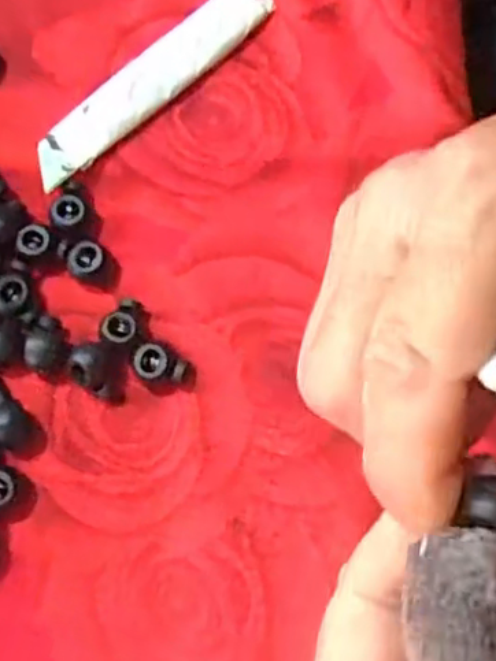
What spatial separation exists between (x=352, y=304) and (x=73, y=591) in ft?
0.496

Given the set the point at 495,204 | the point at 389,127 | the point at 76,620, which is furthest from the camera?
the point at 389,127

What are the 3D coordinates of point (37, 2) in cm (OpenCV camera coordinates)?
(-8.3, -13.0, 31.8)

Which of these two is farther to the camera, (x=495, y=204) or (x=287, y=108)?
(x=287, y=108)

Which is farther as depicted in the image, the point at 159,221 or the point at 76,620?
the point at 159,221

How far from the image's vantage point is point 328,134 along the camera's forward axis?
299 millimetres

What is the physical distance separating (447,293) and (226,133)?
6.46 inches

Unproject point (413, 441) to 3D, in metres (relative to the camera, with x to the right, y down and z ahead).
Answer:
(0.032, 0.021, 0.163)

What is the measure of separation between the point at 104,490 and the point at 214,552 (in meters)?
0.042

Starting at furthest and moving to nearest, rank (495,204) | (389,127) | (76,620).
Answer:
1. (389,127)
2. (76,620)
3. (495,204)

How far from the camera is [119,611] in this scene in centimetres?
27.0

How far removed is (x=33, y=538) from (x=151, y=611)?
4.5cm

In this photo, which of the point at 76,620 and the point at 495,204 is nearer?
the point at 495,204

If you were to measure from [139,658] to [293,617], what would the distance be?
5.1 cm

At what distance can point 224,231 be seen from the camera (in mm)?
297

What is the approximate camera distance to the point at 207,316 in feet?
0.952

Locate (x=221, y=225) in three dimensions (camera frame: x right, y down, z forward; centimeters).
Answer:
(-1.0, -3.8, 29.8)

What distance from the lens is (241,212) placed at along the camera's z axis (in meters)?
0.299

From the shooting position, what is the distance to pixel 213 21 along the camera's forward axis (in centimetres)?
30.6

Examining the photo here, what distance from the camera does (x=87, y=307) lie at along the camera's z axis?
0.293m

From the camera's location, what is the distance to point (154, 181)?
300 mm

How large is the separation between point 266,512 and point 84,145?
0.143 m

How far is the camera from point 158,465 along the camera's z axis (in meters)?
0.281
